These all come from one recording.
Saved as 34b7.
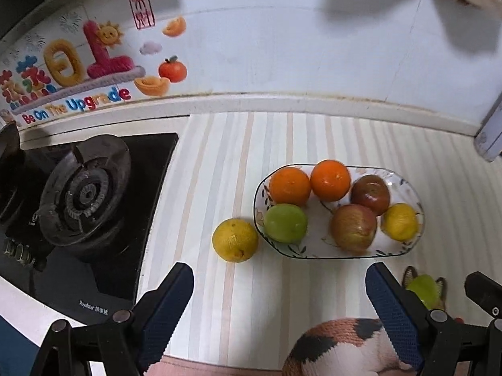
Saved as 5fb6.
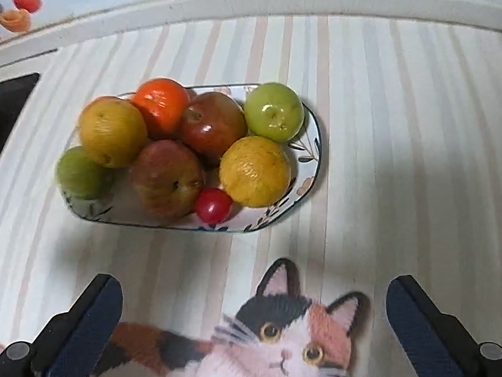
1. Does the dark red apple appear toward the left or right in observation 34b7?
right
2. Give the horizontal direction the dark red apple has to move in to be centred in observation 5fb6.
right
